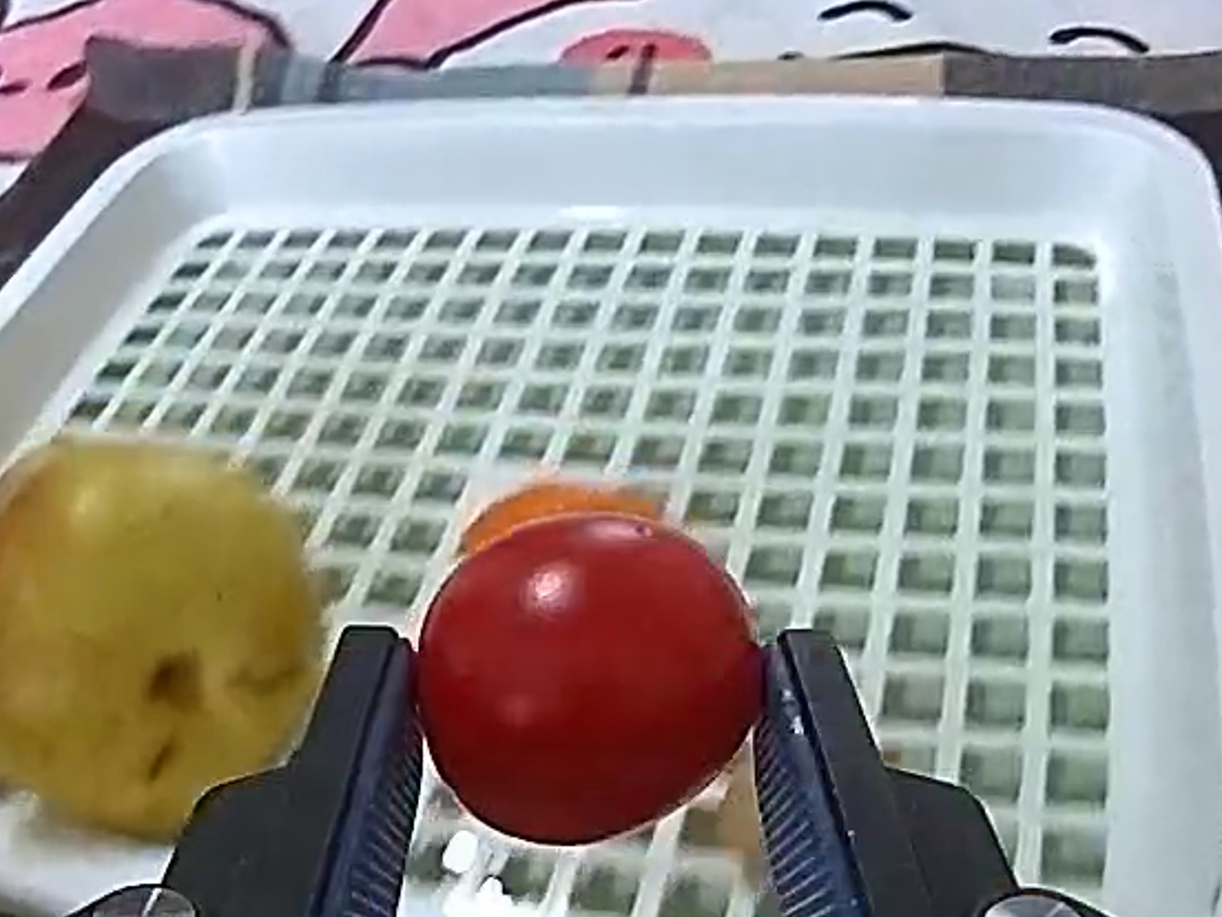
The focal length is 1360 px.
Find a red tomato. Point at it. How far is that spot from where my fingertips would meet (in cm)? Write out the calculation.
Where the fingertips would meet: at (580, 692), depth: about 12.9 cm
Red tomato: at (587, 652), depth: about 10.9 cm
Forward = object depth - fingertip depth = 10.9 - 12.9 = -2.0 cm
Right of the fingertips: about 0.0 cm
Down from the fingertips: about -0.9 cm
Straight-line distance = sqrt(forward^2 + right^2 + down^2) = sqrt((-2.0)^2 + 0.0^2 + (-0.9)^2) = 2.2 cm
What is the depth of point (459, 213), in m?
0.40
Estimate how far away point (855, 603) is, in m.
0.26
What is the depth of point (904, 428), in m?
0.30
